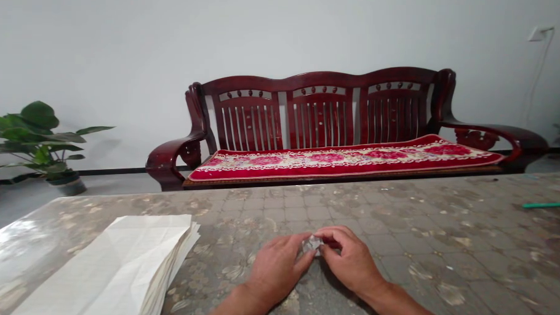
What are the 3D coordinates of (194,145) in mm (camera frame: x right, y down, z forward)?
(-527, -101, 1207)

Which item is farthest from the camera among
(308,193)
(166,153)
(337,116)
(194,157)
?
(337,116)

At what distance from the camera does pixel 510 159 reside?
897mm

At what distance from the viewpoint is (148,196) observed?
644 millimetres

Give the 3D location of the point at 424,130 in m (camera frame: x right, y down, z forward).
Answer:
(1.027, -0.252, 1.353)

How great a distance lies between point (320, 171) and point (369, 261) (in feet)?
2.174

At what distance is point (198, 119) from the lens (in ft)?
4.299

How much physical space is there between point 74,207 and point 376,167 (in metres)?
1.169

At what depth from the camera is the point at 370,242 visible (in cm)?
40.4

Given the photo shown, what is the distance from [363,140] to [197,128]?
1.173 meters

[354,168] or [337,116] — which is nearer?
[354,168]

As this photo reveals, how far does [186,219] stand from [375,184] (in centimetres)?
54.5

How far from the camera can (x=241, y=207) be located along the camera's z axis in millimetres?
546

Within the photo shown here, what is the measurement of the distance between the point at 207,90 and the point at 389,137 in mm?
1344

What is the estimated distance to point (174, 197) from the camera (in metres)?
0.620

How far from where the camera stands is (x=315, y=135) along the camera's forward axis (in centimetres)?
138.8

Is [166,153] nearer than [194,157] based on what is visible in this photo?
Yes

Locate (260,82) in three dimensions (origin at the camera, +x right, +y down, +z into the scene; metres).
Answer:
(-0.127, -0.659, 1.266)

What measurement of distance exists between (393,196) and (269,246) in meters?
0.402

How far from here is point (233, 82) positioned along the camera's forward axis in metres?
1.267

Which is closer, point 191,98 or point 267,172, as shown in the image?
point 267,172

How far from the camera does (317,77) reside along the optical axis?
123.6 cm

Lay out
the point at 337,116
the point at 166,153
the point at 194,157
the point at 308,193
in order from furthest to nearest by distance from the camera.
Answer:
the point at 337,116
the point at 194,157
the point at 166,153
the point at 308,193
